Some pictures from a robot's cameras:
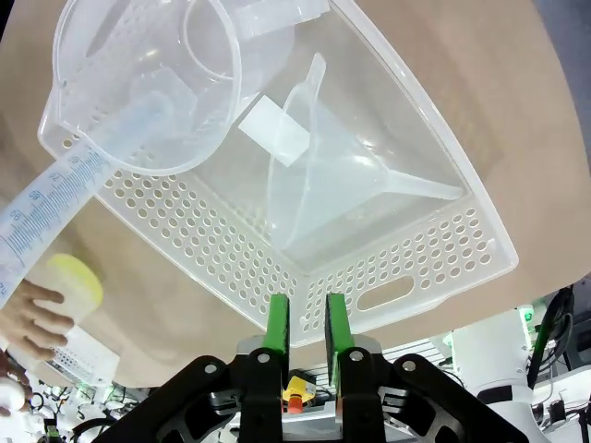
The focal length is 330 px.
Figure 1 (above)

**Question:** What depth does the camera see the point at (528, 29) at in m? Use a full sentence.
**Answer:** In camera coordinates, the point at (528, 29) has a depth of 0.157 m.

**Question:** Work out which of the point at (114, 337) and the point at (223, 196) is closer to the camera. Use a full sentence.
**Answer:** Of the two, the point at (114, 337) and the point at (223, 196), the one nearest the camera is the point at (223, 196).

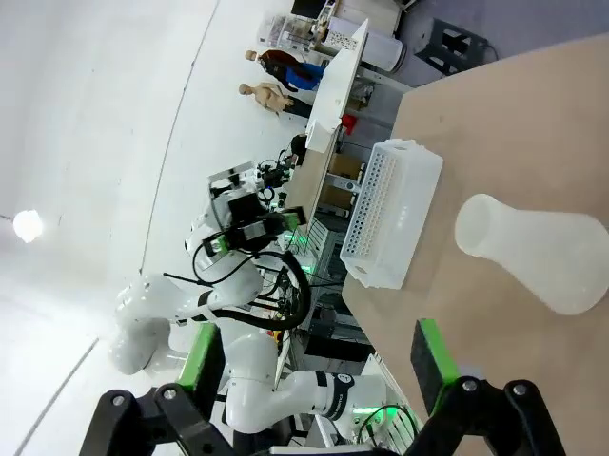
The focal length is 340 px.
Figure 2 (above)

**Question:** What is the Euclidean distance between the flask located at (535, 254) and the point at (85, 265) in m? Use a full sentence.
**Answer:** The distance separating the flask located at (535, 254) and the point at (85, 265) is roughly 5.437 m.

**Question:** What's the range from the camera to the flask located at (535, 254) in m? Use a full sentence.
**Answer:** The estimated depth of the flask located at (535, 254) from the camera is 0.232 m.

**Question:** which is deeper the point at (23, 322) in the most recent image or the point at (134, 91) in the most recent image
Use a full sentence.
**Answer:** Between the point at (23, 322) in the most recent image and the point at (134, 91) in the most recent image, the greater distance from the camera belongs to the point at (134, 91) in the most recent image.

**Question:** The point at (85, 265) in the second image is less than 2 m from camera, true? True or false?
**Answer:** False

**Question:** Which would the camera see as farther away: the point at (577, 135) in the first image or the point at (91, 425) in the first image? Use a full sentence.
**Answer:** Of the point at (577, 135) in the first image and the point at (91, 425) in the first image, the more remote from the camera is the point at (91, 425) in the first image.

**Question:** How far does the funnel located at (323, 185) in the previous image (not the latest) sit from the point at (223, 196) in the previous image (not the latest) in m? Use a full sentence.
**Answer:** distance from the point at (223, 196) in the previous image (not the latest) to the funnel located at (323, 185) in the previous image (not the latest) is roughly 0.093 m

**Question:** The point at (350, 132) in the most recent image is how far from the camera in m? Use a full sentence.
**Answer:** The depth of the point at (350, 132) in the most recent image is 3.938 m.

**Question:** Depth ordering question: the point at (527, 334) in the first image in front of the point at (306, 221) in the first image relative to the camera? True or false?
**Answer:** False

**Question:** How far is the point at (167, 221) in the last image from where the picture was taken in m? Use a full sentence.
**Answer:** Measured from the camera, the point at (167, 221) in the last image is 4.535 m away.

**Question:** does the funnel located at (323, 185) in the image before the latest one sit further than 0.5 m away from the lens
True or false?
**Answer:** False

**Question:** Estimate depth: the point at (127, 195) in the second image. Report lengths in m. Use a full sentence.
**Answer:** The range from the camera to the point at (127, 195) in the second image is 4.330 m.

